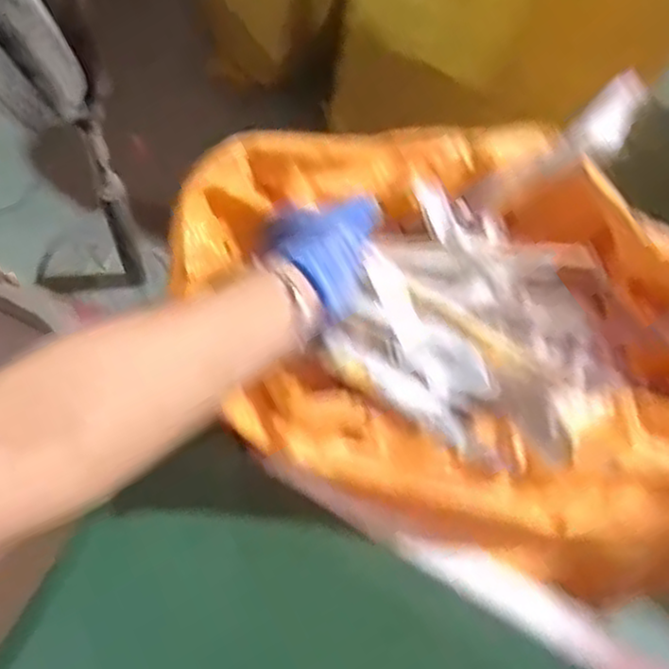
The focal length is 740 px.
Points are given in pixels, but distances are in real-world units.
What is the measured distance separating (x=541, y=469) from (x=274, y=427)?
0.21 metres

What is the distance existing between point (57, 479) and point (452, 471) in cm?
35.8

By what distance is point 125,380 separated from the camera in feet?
1.16

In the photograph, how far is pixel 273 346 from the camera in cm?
42.5

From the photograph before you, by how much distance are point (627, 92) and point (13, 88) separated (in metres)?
0.62

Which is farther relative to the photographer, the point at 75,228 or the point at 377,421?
the point at 75,228

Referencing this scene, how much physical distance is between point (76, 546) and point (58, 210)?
0.90 metres

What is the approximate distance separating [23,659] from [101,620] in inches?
2.67

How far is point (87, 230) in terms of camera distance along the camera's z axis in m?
1.39

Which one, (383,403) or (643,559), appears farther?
(643,559)

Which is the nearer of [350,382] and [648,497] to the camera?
[350,382]

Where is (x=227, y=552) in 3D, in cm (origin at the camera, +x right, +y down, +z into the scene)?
(-9.3, 18.1, 63.6)

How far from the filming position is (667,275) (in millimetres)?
654

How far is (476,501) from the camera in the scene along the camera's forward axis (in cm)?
61.0

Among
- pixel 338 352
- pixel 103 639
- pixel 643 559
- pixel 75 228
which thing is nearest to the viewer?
pixel 338 352

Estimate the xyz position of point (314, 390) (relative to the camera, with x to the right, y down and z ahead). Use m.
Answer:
(-0.017, 0.040, 0.555)

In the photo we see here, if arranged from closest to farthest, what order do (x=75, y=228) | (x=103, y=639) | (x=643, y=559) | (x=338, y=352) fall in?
(x=338, y=352) → (x=103, y=639) → (x=643, y=559) → (x=75, y=228)

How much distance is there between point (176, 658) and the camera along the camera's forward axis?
0.62m

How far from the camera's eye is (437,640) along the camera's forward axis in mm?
625

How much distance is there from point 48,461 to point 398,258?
37.0cm

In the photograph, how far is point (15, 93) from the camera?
30.76 inches

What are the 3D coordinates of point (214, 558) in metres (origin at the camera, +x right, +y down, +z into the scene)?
(-0.104, 0.187, 0.635)

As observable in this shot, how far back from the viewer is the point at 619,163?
4.999 feet
